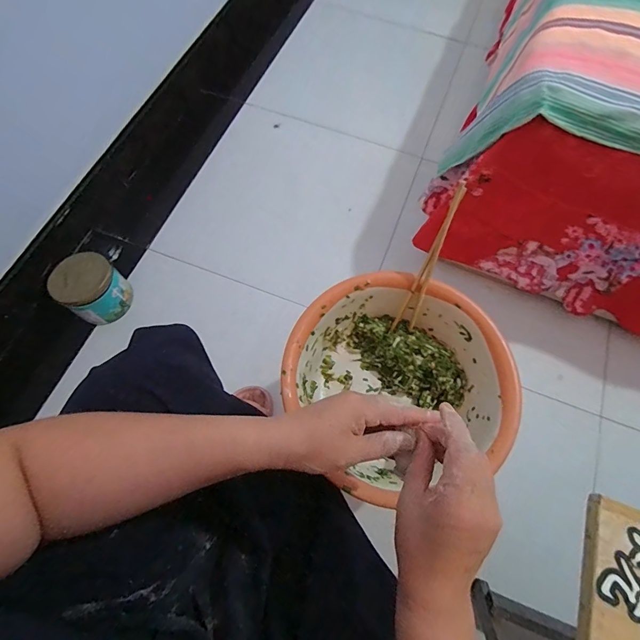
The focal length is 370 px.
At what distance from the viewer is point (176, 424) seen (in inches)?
12.16

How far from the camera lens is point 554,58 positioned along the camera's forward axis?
1.963 ft

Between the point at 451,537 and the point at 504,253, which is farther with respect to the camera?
the point at 504,253

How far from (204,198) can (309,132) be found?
383 mm

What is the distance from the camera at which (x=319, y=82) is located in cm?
123.8

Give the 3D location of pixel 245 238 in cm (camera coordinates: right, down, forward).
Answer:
(-20.5, -22.4, 102.6)

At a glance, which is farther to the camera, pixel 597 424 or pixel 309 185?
pixel 309 185

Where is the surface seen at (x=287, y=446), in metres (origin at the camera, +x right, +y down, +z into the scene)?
(-0.026, 0.098, 0.292)

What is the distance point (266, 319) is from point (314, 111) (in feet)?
2.365

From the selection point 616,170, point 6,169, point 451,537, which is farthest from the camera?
point 6,169

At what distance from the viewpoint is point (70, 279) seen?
81.3 cm

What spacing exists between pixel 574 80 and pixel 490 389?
470 mm

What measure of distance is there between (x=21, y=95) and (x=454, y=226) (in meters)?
0.854

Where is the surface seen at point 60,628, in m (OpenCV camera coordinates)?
(-0.214, 0.253, 0.308)

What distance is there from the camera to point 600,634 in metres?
0.274

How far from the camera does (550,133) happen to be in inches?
23.66

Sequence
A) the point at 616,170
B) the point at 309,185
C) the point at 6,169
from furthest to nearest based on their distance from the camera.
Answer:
the point at 309,185 > the point at 6,169 > the point at 616,170

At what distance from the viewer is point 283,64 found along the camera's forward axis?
1251 mm

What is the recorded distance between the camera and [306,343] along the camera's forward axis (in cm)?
49.8

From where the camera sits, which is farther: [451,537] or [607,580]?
[607,580]

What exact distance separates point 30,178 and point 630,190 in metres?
1.120

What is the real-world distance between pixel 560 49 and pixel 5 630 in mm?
970

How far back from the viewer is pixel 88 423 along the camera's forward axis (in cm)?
29.9
